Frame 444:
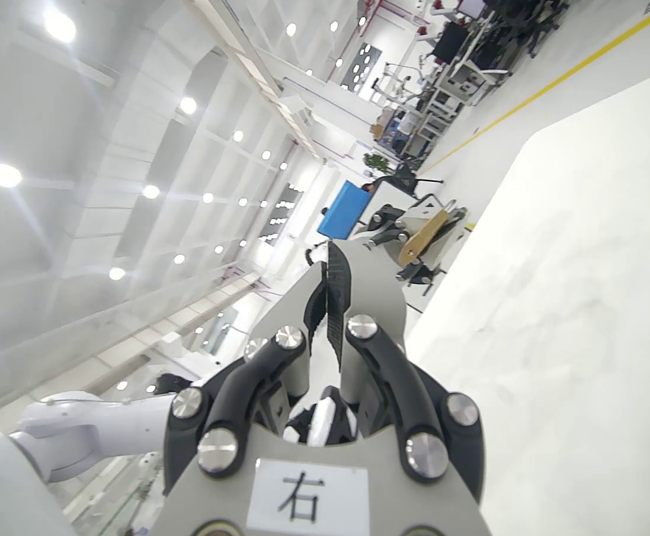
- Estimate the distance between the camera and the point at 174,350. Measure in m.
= 5.06
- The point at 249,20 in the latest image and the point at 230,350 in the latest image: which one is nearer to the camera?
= point at 249,20 in the latest image
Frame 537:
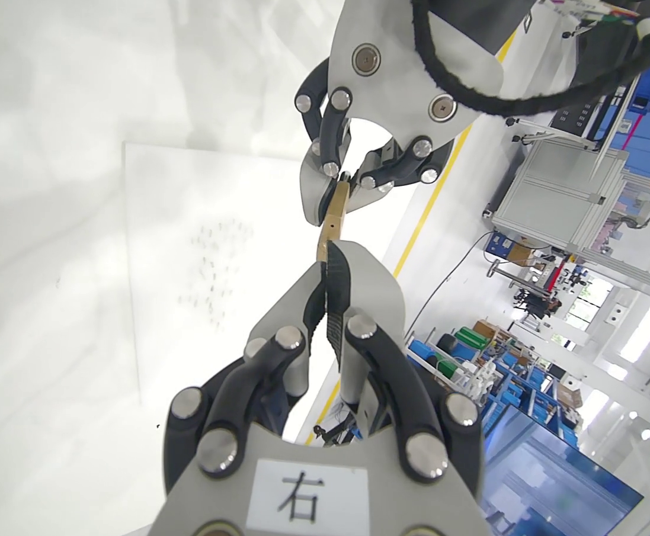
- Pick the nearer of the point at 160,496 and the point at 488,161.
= point at 160,496
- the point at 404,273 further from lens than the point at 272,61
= Yep
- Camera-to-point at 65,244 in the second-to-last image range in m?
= 2.97
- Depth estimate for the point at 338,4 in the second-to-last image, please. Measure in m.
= 4.81
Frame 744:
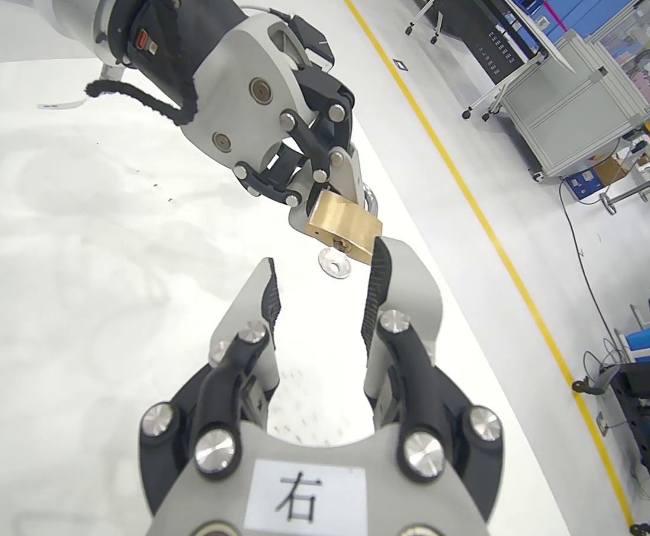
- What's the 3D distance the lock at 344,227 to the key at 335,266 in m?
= 0.21
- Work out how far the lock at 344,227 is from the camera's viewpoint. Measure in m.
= 0.16
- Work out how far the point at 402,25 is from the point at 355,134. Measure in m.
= 3.25
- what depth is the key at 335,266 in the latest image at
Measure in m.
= 0.37
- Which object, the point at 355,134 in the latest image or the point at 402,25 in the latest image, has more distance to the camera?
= point at 402,25 in the latest image
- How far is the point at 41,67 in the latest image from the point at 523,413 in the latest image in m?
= 2.07
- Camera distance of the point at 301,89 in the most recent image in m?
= 0.13
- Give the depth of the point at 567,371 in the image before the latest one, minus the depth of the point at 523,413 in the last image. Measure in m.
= 3.41
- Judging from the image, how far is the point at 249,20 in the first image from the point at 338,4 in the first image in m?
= 2.50
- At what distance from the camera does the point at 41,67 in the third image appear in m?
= 0.29
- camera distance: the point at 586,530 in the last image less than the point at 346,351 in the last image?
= Nope
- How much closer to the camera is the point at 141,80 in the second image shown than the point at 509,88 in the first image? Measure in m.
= 3.56
